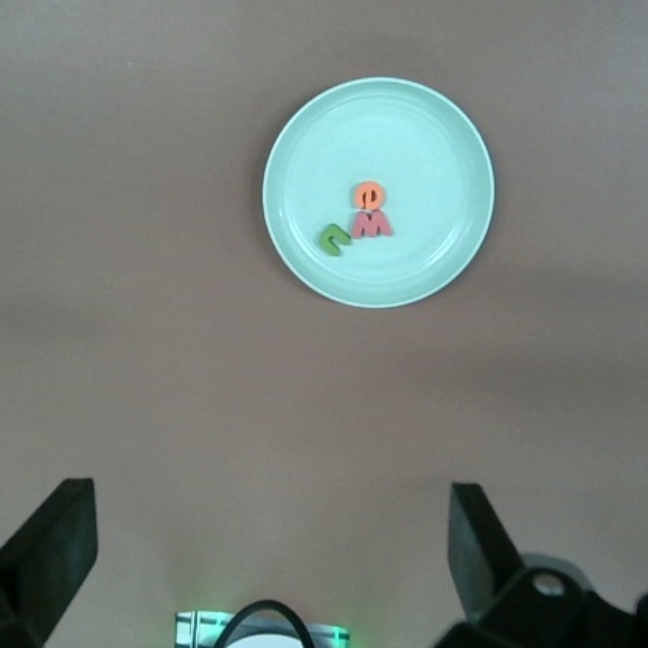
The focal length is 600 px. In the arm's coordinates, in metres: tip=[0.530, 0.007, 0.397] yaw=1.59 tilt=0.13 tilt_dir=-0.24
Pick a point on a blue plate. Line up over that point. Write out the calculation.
Blue plate: at (392, 134)
Spot straight below the gripper: (315, 237)
Offset right in the picture ≈ 0.068 m
Offset up in the picture ≈ 0.091 m
Picture right, in the arm's axes = (cos(yaw), sin(yaw)) = (cos(1.59), sin(1.59)) = (-0.019, 1.000)
Picture up, in the arm's axes = (-sin(yaw), cos(yaw)) = (-1.000, -0.019)
Move = offset right × picture right + offset up × picture up = 0.068 × (-0.019, 1.000) + 0.091 × (-1.000, -0.019) = (-0.092, 0.066) m
Goal = tip + move = (0.530, 0.007) + (-0.092, 0.066) = (0.438, 0.073) m
Distance to move = √((-0.092)² + 0.066²) = 0.113 m
Lined up before the move (within 0.02 m)? 0.113 ≥ 0.02, so no
